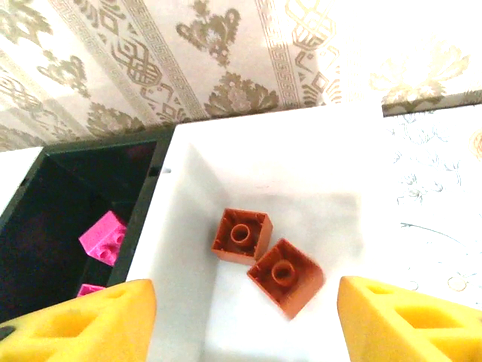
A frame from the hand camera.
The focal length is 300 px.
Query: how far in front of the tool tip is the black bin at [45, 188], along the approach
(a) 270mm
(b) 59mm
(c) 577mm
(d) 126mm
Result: d
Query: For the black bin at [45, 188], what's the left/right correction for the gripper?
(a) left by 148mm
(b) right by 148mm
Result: a
